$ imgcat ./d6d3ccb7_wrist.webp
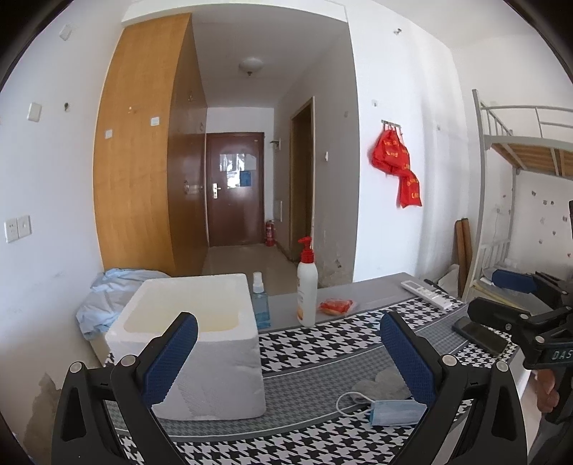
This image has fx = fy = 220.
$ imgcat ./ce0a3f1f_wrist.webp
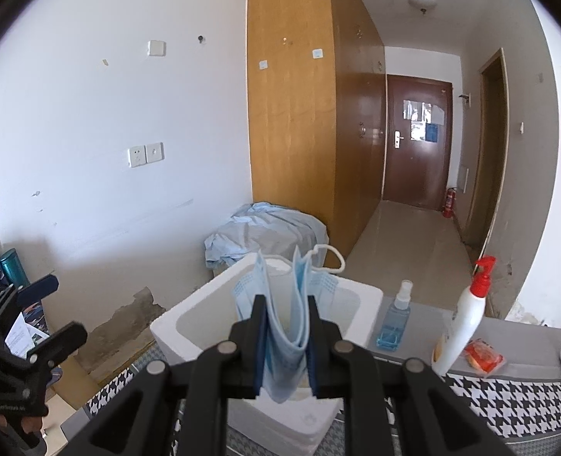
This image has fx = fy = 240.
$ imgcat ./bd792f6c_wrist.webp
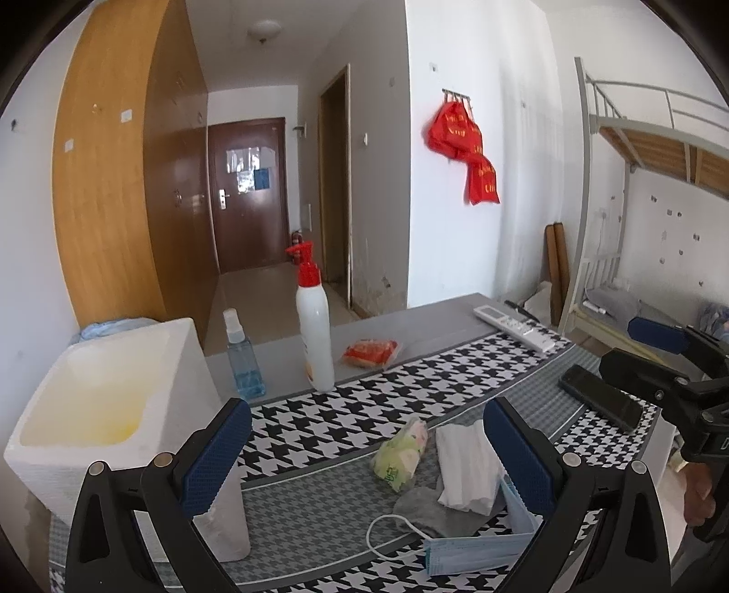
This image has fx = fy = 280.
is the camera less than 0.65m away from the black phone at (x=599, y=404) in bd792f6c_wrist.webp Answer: yes
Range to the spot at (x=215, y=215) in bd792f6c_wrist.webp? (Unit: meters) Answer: 3.025m
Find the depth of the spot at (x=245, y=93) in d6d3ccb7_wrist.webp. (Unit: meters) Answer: 2.692m
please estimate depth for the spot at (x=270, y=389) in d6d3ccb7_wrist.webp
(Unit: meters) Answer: 0.297m
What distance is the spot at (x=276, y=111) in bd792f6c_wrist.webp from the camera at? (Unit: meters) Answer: 2.771m
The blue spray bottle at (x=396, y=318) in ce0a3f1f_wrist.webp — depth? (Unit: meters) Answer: 0.297m
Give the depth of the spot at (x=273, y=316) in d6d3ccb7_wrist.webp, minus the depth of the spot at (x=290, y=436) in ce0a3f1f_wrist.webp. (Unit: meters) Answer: 0.390m
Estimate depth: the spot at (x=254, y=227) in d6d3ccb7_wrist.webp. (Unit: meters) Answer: 3.897m
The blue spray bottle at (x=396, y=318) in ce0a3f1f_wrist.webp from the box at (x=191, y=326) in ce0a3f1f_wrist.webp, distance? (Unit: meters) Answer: 0.274m
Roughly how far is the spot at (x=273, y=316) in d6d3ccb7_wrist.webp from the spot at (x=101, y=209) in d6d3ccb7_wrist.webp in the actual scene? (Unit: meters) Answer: 1.382m
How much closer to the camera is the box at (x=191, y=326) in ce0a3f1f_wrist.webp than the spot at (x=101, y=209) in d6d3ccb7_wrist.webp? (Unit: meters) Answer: 0.840m
